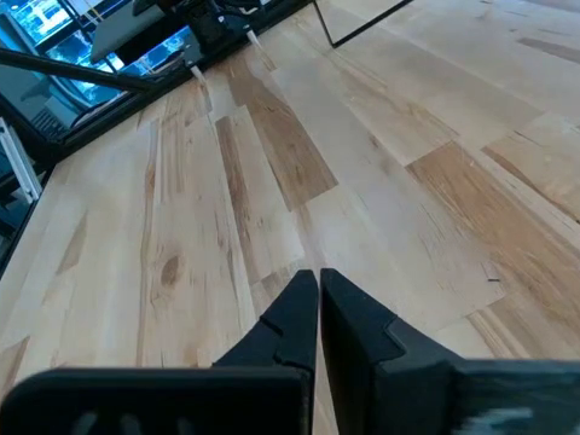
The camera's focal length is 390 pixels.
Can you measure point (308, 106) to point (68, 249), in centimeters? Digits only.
31.1

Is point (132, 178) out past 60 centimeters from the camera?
No.

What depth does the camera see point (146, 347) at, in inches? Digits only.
10.7

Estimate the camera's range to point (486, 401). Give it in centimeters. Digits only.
3.6

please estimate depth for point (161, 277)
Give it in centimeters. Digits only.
32.0

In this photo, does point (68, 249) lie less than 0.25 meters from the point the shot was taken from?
No.

